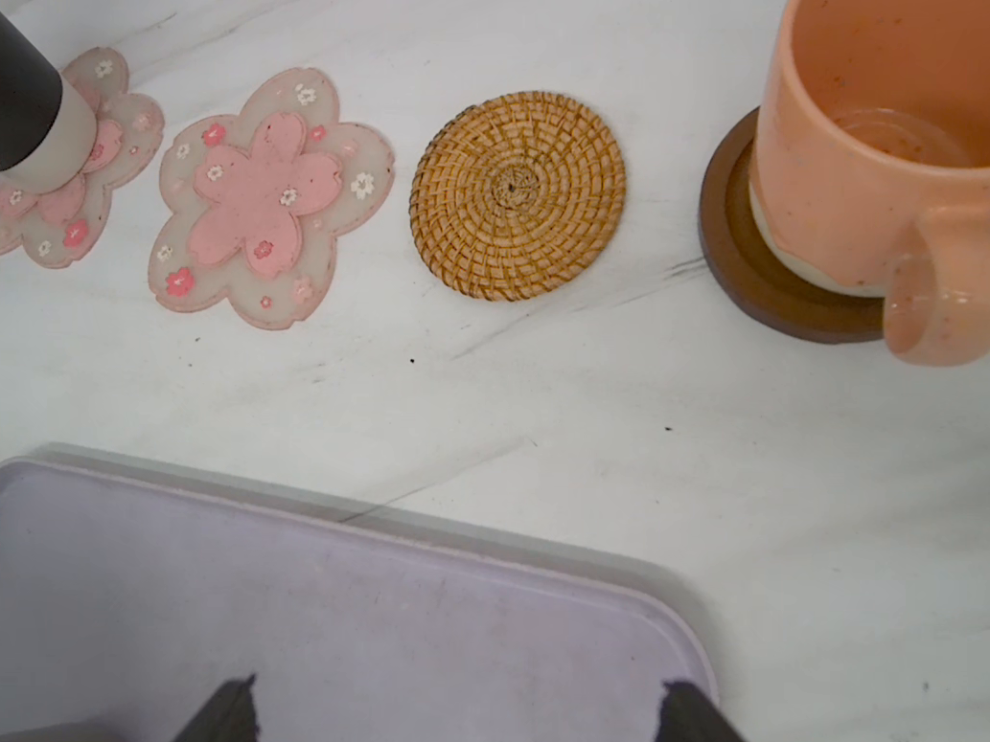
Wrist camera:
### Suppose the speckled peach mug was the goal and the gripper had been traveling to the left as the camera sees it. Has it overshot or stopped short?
overshot

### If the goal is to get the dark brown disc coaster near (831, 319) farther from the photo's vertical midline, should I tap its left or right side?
left

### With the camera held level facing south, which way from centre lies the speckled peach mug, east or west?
west

